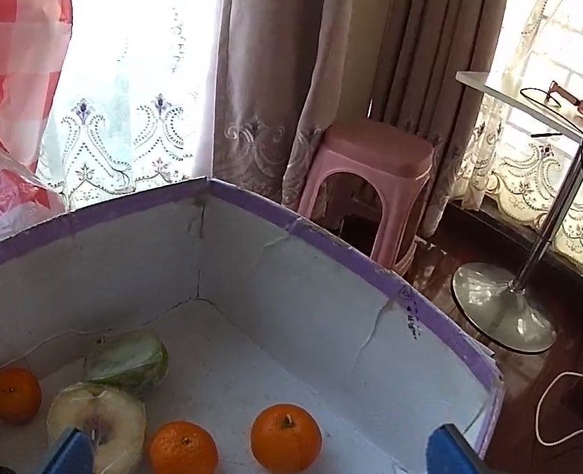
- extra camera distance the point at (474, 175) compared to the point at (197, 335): 1.21 meters
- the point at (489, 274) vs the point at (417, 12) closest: the point at (417, 12)
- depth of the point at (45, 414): 0.24 meters
